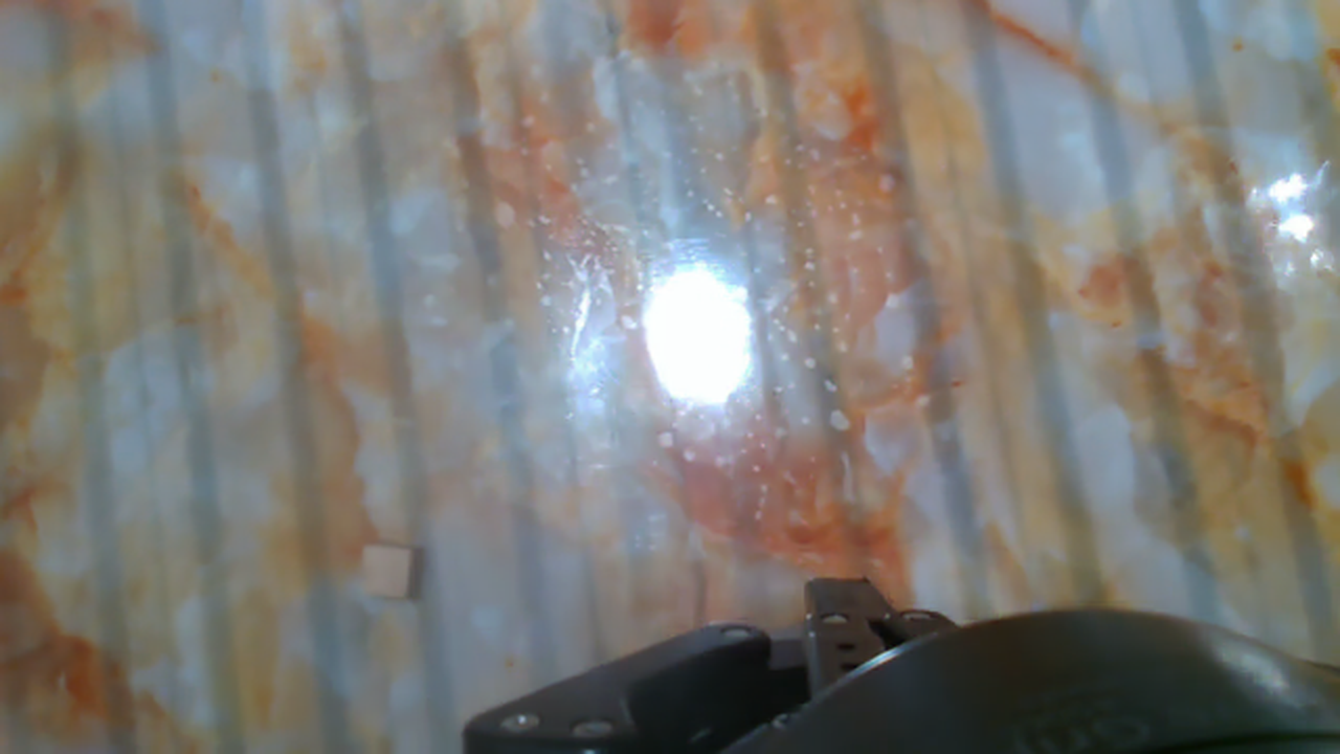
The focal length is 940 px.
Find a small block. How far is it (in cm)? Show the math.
Pixel: (388, 558)
Edges: (363, 571), (415, 571)
Size in the image = 415 - 363 = 52 px
Real size: about 2.2 cm
Distance = focal length * real size / size in the image = 940 * 2.2 / 52 = 39.8 cm
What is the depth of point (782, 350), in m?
0.406
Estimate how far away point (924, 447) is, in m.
0.399
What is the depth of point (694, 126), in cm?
41.7
